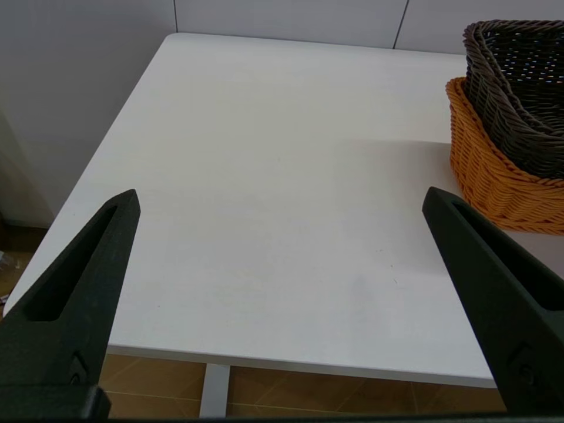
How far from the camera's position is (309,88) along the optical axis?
1.890 feet

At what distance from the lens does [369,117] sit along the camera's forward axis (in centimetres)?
53.6

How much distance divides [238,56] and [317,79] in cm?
14.2

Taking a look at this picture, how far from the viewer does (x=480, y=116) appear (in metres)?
0.398

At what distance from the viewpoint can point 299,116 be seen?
52.0 cm

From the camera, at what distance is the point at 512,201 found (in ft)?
1.243

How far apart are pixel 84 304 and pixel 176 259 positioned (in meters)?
0.263

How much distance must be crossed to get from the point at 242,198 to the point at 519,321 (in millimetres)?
329

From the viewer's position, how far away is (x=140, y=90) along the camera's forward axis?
527mm

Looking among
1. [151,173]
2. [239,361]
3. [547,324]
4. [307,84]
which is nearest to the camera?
[547,324]

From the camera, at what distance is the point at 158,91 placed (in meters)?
0.529

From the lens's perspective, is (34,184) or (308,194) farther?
(34,184)

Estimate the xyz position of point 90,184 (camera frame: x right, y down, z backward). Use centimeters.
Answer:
(-20.1, -2.9, -38.5)

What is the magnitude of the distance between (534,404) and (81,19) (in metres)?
0.803

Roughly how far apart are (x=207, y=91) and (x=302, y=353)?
398 millimetres

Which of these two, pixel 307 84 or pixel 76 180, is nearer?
pixel 307 84

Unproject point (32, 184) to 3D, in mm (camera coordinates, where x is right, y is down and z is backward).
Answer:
(-685, -74, -993)

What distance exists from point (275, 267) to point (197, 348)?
0.098m

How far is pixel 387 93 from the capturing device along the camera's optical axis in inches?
23.27

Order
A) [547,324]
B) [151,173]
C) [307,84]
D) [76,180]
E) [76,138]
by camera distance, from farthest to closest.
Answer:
[76,180] → [76,138] → [307,84] → [151,173] → [547,324]

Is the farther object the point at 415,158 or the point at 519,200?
the point at 415,158

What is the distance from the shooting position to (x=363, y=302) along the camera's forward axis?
1.068 feet

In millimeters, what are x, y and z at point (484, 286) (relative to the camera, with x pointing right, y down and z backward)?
(50, 19, -96)
